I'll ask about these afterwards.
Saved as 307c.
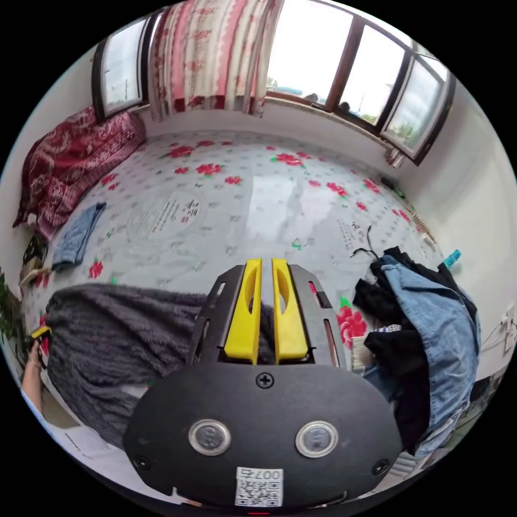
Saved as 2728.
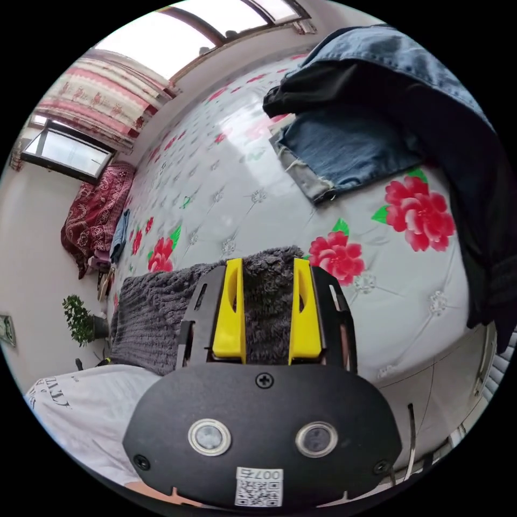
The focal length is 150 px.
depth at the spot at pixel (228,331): 6.9cm
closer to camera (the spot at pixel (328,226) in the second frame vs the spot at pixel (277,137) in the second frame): The spot at pixel (328,226) in the second frame
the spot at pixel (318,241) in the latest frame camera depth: 21.8cm
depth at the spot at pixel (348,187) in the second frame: 19.7cm
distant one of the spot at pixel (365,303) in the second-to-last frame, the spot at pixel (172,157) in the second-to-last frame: The spot at pixel (172,157) in the second-to-last frame
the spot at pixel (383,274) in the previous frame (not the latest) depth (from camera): 46.9cm
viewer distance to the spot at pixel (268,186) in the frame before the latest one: 69.3cm
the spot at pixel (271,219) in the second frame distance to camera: 26.2cm
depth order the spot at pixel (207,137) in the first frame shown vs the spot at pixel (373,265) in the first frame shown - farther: The spot at pixel (207,137) in the first frame shown
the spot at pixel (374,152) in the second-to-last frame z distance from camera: 102.8cm
